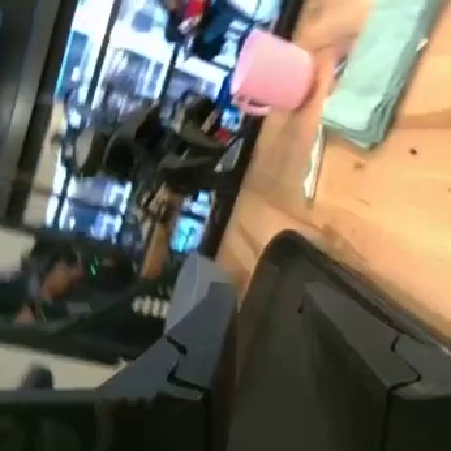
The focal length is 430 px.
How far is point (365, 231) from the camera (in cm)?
34.2
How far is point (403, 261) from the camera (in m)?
0.289
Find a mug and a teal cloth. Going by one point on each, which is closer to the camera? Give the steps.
Mug: at (273, 77), depth ~ 53.8 cm
Teal cloth: at (360, 104), depth ~ 38.1 cm
Compare the depths: 38.1 < 53.8
Closer: teal cloth
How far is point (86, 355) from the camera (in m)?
0.763
